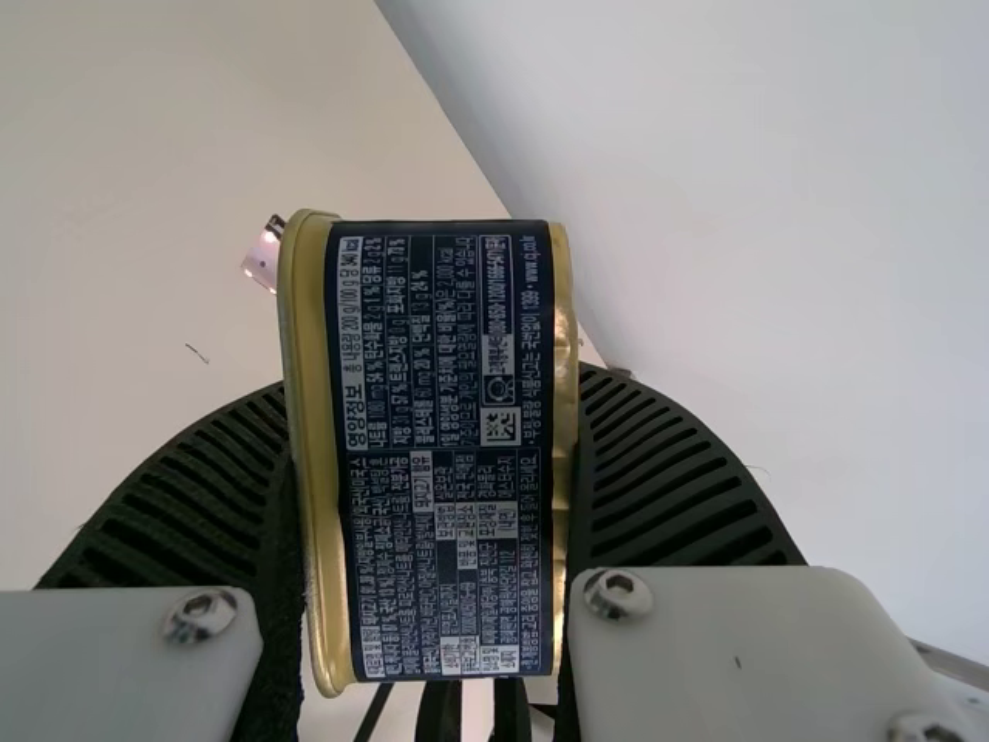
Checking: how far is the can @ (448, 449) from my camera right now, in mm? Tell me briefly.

The distance between the lens and the can @ (448, 449) is 101 mm.

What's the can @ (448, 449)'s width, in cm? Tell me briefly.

Edge to edge, the can @ (448, 449) spans 4.7 cm.

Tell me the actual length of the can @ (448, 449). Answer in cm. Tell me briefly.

The actual length of the can @ (448, 449) is close to 8.1 cm.

